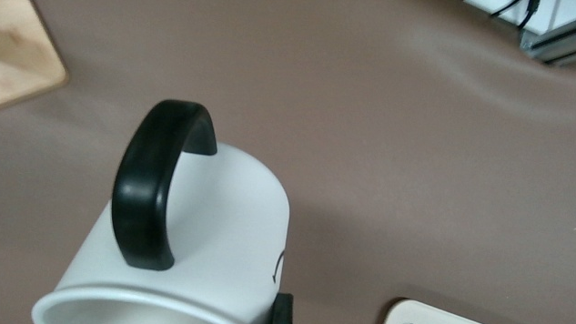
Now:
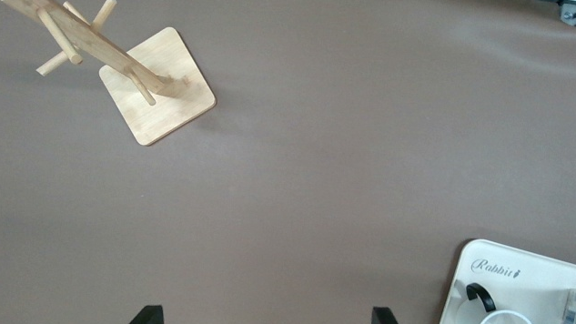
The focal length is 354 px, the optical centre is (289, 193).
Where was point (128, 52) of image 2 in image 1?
out of view
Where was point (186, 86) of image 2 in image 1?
[17, 46]
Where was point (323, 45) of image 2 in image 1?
[239, 22]
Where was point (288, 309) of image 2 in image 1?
out of view
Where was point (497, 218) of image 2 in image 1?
[430, 275]
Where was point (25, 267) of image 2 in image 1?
out of view
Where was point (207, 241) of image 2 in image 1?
[35, 287]
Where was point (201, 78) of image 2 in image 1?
[44, 37]
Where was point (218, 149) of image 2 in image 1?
[66, 150]
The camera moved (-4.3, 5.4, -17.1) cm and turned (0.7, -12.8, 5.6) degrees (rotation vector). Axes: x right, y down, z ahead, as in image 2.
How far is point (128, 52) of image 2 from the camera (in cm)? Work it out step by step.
Same point in image 1: out of view, so can't triangulate
Estimated depth ≈ 62.9 cm
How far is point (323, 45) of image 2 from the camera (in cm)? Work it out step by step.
Same point in image 1: (239, 22)
Lens distortion: small
Without the rotation = (239, 22) rotated by (-0.7, 12.8, -5.6) degrees = (302, 31)
Shift in x = 302 − 323 = -21 px
Pixels from centre = 302 − 289 = 13 px
Depth = (focal length × move right − pixels from centre × move ahead) / shift = (354 × (-4.3) − 13 × (-17.1)) / (-21) = (-1522.2 − (-222.3)) / (-21) = -1299.9 / (-21) = 61.9 cm
